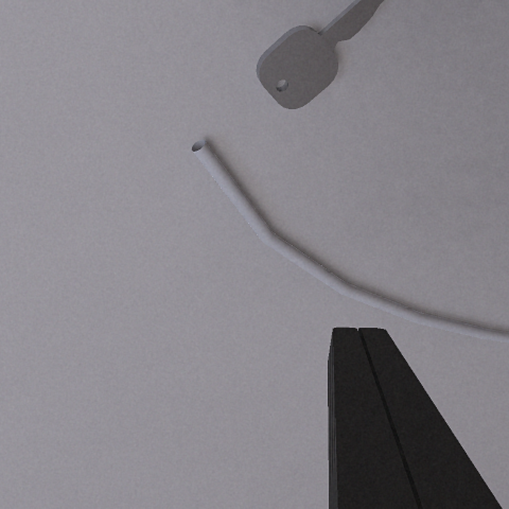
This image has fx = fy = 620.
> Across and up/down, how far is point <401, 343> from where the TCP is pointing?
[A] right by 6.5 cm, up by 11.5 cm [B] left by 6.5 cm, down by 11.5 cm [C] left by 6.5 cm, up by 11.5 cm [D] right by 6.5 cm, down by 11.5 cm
D
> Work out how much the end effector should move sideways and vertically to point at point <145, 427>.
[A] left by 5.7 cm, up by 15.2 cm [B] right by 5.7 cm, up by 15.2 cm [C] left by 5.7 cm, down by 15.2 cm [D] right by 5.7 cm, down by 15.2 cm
C
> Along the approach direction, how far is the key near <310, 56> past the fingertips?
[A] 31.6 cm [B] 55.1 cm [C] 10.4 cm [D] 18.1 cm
C
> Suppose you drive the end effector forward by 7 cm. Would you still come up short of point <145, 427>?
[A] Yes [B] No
A
